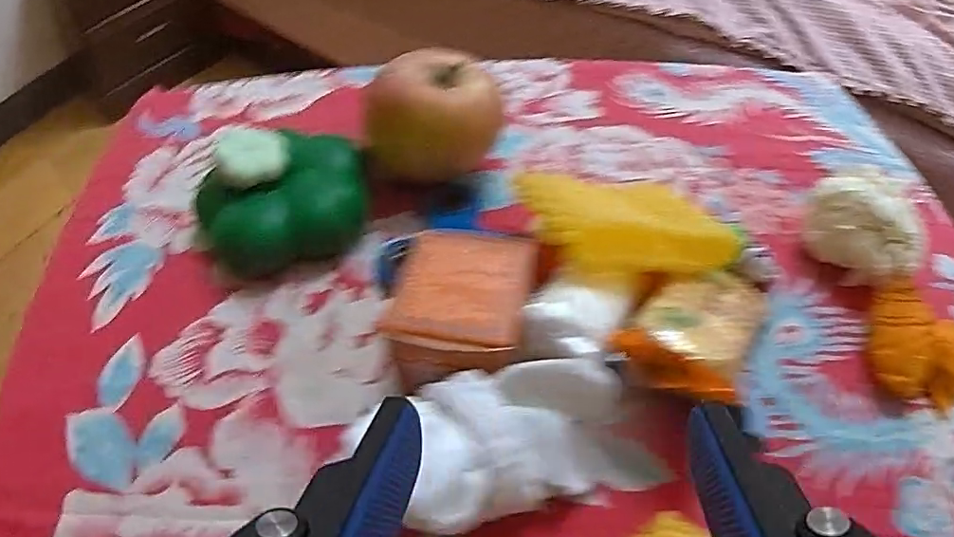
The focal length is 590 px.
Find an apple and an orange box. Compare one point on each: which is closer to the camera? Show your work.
Apple: pixel (433, 110), depth ≈ 26.1 cm
Orange box: pixel (465, 286), depth ≈ 20.2 cm
Depths: 20.2 < 26.1
Closer to the camera: orange box
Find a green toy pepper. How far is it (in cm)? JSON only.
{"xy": [281, 195], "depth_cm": 25.0}
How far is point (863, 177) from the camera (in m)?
0.28
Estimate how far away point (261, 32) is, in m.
1.24
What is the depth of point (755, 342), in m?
0.25
